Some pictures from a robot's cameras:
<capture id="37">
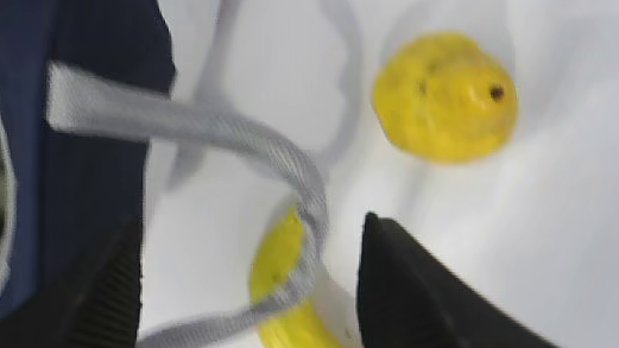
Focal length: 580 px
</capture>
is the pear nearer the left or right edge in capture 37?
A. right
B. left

A.

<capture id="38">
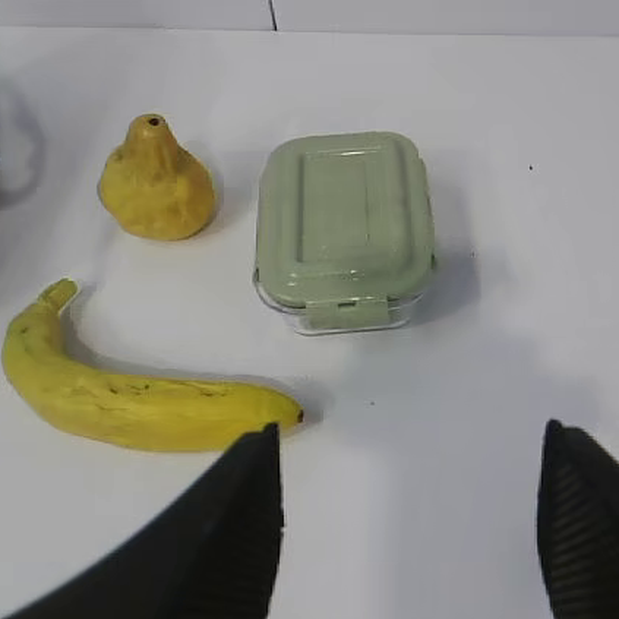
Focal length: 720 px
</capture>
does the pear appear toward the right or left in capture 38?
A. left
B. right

A.

